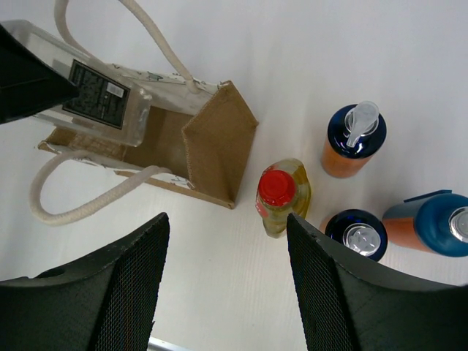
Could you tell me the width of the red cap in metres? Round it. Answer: Around 0.03m across.
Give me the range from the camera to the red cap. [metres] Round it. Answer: Roughly 0.22m from the viewpoint.
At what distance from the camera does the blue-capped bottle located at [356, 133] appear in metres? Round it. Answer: Estimated at 0.24m.
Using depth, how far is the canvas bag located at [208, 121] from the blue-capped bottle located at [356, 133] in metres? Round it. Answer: They're about 0.16m apart.
